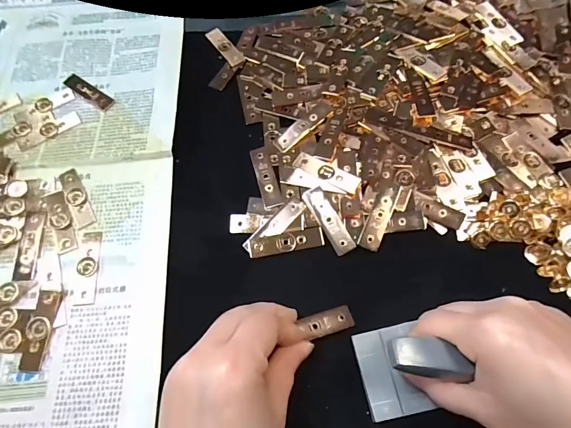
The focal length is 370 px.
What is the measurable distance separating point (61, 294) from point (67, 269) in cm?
2.0

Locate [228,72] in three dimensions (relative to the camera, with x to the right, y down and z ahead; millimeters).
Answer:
(-57, -141, 372)

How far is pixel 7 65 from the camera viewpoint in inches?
15.11

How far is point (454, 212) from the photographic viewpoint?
0.297 metres

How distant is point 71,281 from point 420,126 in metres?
0.316

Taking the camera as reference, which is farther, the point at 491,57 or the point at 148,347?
the point at 491,57

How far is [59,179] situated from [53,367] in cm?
15.7

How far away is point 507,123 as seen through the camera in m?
0.333

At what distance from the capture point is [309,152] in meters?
0.328

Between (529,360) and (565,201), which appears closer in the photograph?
(529,360)

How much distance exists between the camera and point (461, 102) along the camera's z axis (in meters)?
0.331

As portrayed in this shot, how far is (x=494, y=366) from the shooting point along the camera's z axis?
18.9cm

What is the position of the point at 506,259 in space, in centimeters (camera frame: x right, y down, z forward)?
(17.1, 3.5, 28.8)

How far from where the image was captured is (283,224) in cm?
30.6

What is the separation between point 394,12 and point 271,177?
0.224 metres

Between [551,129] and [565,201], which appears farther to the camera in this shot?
[551,129]

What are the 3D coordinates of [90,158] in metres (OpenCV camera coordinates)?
(-0.175, -0.050, 0.335)

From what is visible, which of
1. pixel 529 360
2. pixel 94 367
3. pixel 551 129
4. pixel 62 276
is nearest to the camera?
pixel 529 360

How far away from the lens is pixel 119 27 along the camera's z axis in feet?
1.321

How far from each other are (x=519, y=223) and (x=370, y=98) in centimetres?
16.1

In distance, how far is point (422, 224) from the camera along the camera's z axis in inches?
11.74

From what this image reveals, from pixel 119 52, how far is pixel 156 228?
0.208m

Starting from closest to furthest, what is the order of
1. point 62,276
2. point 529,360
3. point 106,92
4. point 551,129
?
1. point 529,360
2. point 62,276
3. point 551,129
4. point 106,92
